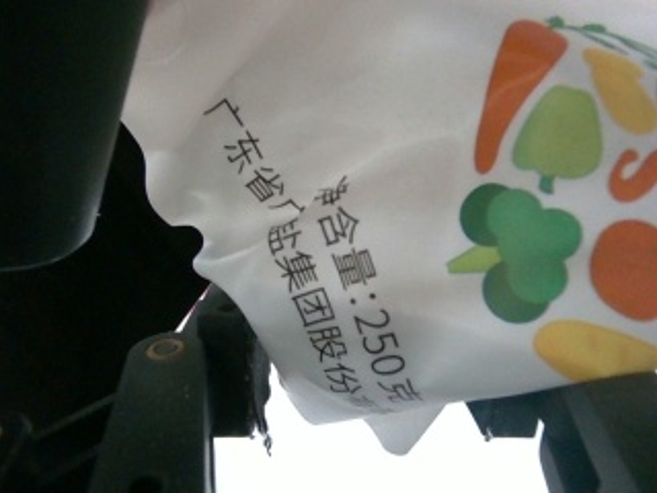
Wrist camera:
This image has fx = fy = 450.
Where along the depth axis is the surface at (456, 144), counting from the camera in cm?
6.2 centimeters

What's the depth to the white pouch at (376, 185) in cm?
6.4 centimeters

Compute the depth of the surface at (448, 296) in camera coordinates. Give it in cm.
6.3 centimeters

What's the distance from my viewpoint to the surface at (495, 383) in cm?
6.5 centimeters

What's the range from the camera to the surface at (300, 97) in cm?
6.9 centimeters

